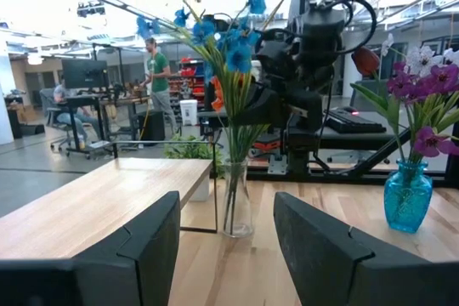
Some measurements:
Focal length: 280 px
Input: Can you estimate how long the blue vase seen at <406, 200> is? (in centimeters)
Output: 13.1
